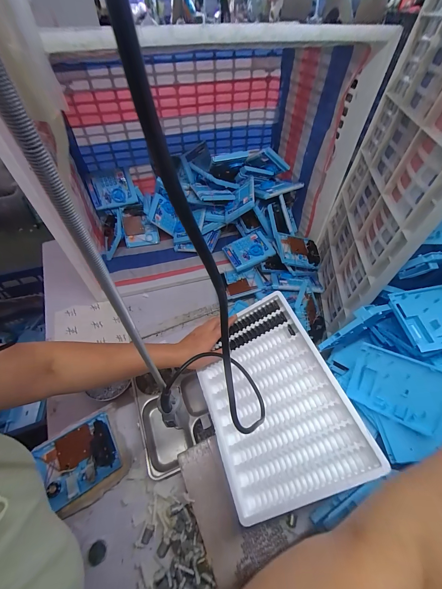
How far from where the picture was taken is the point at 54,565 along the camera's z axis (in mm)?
211

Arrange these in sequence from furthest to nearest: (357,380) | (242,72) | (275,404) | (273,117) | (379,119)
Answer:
(273,117) > (242,72) > (379,119) > (357,380) > (275,404)

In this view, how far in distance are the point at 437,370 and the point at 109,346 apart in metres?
0.607

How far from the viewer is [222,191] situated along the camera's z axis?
89.6cm

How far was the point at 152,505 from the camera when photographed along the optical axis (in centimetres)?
51.4

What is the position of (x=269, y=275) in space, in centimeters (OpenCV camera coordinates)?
(18.6, -7.4, 90.6)

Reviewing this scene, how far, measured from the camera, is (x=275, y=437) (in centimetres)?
43.9

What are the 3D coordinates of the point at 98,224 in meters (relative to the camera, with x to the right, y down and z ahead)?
(-0.492, -0.281, 0.956)

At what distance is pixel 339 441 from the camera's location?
391 millimetres

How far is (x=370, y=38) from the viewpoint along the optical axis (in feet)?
1.682

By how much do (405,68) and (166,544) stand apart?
111.1 centimetres

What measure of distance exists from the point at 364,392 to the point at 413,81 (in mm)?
629

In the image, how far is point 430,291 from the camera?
513 mm

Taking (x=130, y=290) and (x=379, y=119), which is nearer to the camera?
(x=379, y=119)

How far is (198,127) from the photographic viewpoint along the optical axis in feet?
2.965

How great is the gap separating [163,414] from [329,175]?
82.1 centimetres

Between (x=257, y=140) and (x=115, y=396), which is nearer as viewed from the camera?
(x=115, y=396)

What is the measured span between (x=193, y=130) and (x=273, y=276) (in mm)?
634

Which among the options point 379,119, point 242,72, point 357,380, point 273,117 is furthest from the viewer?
point 273,117

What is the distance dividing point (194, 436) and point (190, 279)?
1.661 feet

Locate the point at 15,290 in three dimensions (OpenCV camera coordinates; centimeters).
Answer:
(-112.1, -2.4, 129.6)

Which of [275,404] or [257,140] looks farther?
[257,140]

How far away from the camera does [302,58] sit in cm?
75.4
